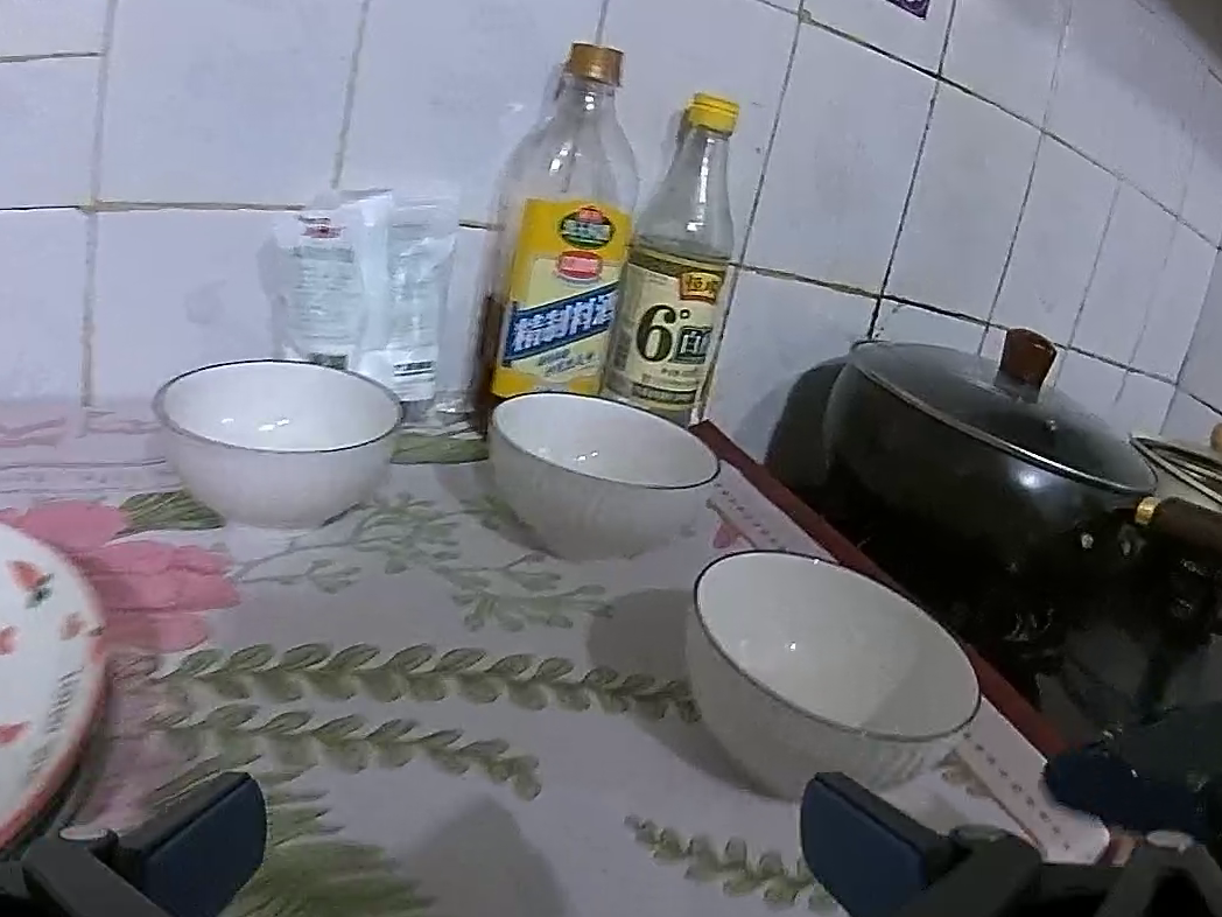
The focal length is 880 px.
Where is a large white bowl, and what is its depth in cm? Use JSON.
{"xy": [246, 460], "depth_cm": 35.0}
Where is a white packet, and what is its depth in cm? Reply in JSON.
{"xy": [330, 244], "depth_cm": 47.3}
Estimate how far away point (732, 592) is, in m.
0.339
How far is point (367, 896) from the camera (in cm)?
24.3
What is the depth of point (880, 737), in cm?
25.6
